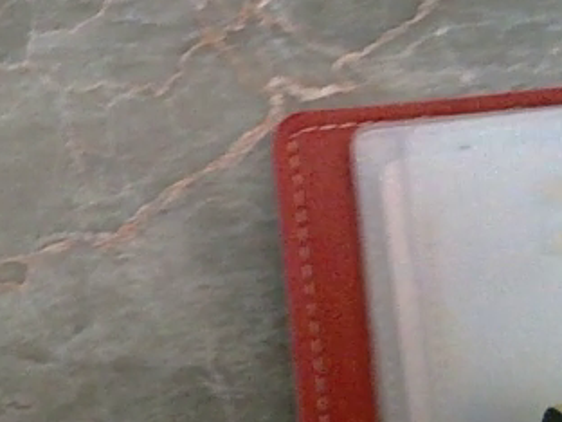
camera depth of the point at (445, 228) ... 4.8 in.
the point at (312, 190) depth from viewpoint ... 4.8 in.
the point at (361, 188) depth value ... 4.8 in.
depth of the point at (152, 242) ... 4.8 in.
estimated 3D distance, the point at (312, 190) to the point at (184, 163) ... 0.9 in.
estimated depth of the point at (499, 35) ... 4.9 in.
